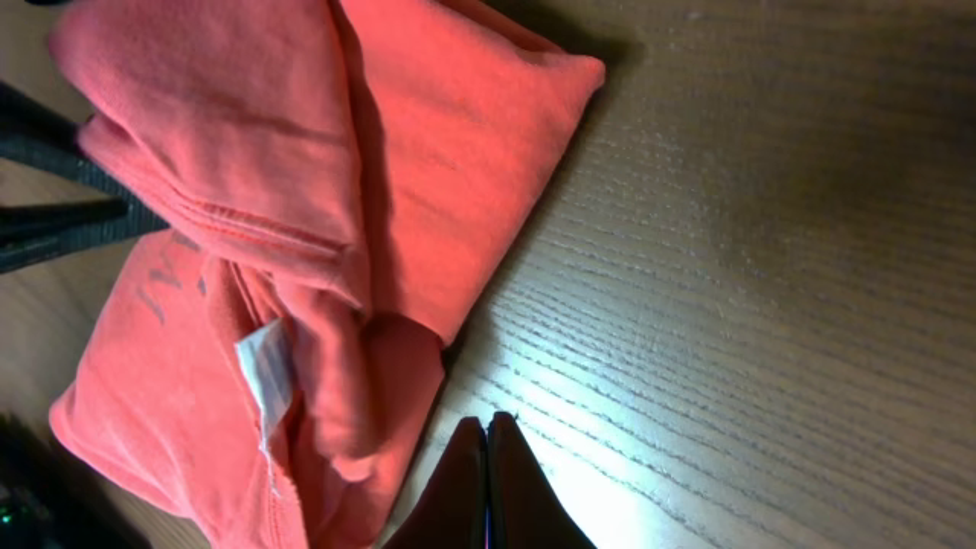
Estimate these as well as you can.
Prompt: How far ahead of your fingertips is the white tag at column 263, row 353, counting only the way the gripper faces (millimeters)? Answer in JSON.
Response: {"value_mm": 69}

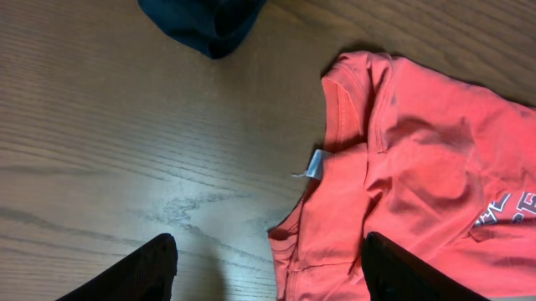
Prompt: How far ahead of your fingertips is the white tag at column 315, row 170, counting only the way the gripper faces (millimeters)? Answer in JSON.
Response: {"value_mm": 186}

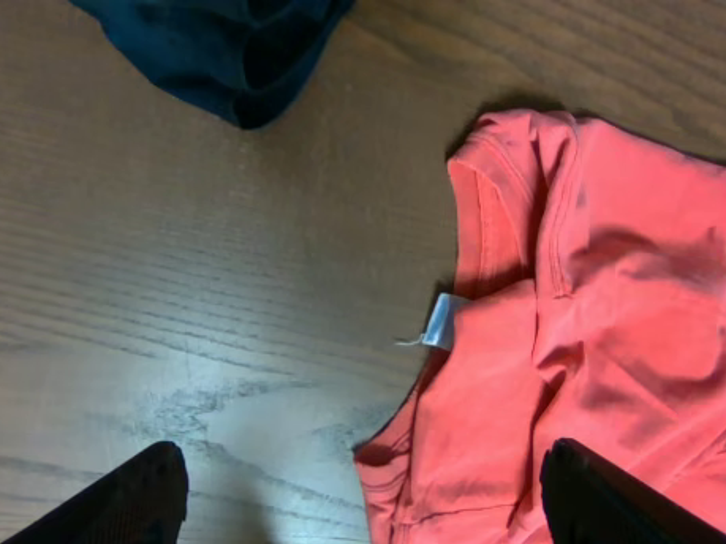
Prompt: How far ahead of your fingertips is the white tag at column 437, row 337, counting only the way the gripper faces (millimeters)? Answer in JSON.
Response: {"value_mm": 184}

